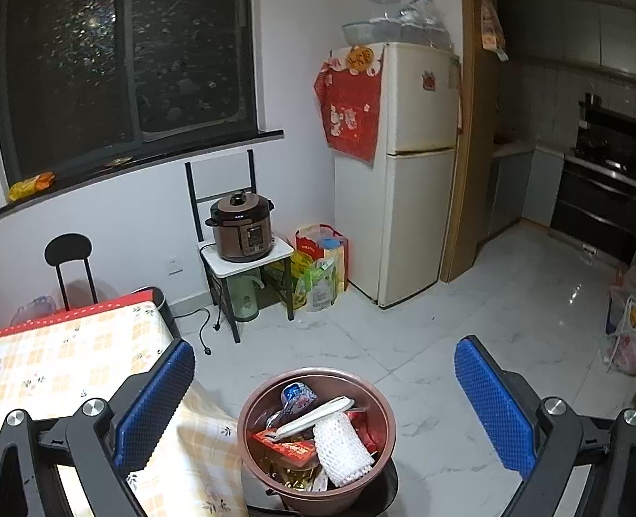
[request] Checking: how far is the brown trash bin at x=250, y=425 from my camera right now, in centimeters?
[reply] About 49.3 cm.
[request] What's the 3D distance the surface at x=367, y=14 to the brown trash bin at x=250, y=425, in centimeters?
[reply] Around 208.7 cm, point to point.
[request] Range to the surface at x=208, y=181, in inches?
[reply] That's 60.5 in.
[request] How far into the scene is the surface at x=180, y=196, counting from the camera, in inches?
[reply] Estimated at 58.7 in.
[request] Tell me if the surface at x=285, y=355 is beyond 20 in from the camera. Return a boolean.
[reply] true
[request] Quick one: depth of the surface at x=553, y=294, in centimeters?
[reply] I'd estimate 174.4 cm.
